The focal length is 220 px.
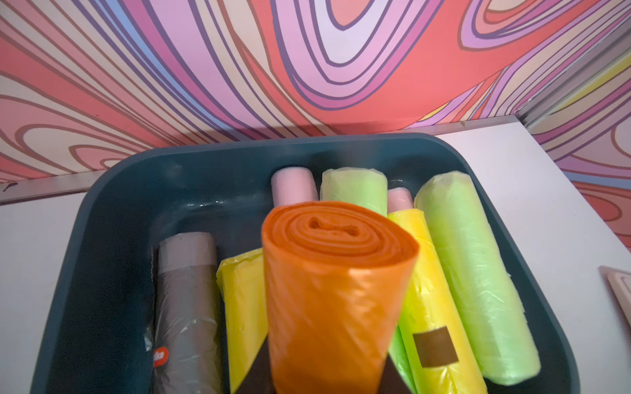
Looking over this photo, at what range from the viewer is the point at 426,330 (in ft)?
0.500

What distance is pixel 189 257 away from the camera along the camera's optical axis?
0.182 metres

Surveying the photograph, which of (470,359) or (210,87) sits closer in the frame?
(470,359)

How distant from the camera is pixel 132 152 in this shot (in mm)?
257

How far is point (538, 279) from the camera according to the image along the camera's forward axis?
0.927ft

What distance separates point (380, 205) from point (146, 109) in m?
0.244

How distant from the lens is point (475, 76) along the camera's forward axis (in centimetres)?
33.5

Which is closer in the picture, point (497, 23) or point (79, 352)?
point (79, 352)

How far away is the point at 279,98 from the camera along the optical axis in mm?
261

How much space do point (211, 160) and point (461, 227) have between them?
22.5cm

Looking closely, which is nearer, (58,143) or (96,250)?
(96,250)

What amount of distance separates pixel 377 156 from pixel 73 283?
0.885ft

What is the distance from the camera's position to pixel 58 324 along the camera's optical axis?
0.413 ft

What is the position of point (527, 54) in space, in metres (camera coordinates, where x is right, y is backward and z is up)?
(0.312, -0.327, 0.193)

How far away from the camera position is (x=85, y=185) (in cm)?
24.8

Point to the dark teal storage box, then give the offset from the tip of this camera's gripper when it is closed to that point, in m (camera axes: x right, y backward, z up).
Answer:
[112,211], offset (-0.158, -0.075, 0.037)

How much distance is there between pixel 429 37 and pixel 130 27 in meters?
0.292

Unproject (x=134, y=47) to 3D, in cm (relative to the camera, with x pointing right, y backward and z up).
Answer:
(-14.9, -18.1, 11.2)
